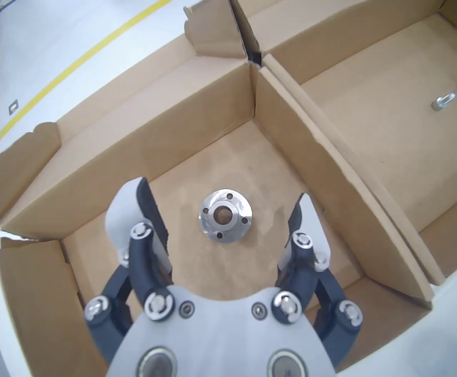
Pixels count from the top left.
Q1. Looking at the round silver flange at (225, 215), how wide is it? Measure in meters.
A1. 0.056 meters

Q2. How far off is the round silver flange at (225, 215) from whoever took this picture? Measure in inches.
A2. 6.9 inches

